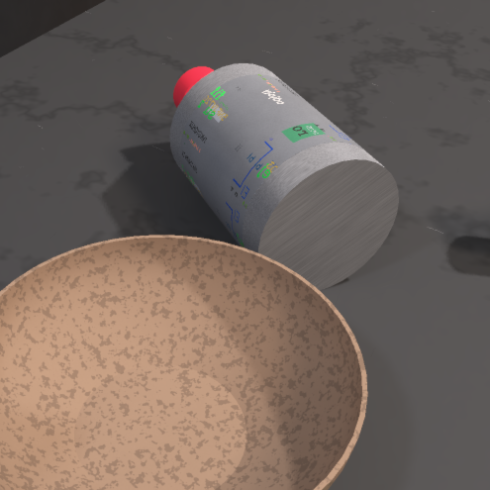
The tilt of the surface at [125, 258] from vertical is 17 deg.
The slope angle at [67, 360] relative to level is 33 deg.
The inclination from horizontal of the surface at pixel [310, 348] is 50 deg.
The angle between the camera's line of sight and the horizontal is 38 deg.
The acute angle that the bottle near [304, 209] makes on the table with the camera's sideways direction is 63 deg.
